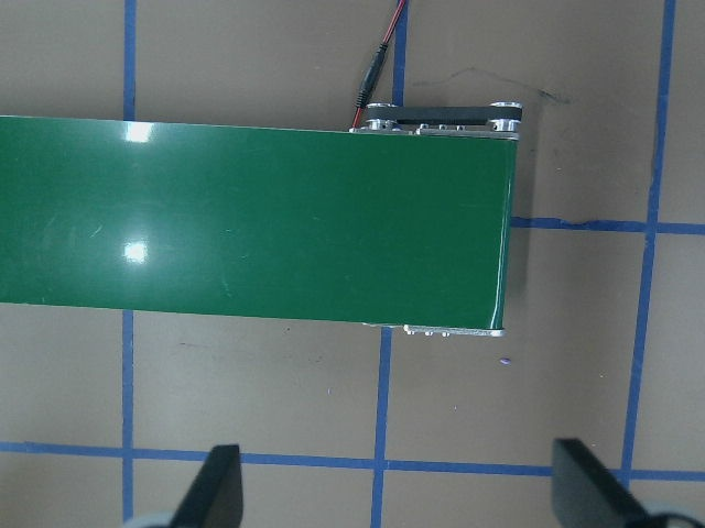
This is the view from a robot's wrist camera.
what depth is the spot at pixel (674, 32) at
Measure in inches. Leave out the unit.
17.7
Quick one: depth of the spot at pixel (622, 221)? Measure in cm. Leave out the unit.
46.7
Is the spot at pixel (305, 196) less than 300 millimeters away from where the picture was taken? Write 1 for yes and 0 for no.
0
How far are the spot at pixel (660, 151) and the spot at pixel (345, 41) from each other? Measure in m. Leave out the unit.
0.301
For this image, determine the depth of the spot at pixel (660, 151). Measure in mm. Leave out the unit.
461
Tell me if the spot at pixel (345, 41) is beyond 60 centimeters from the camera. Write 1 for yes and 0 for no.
0
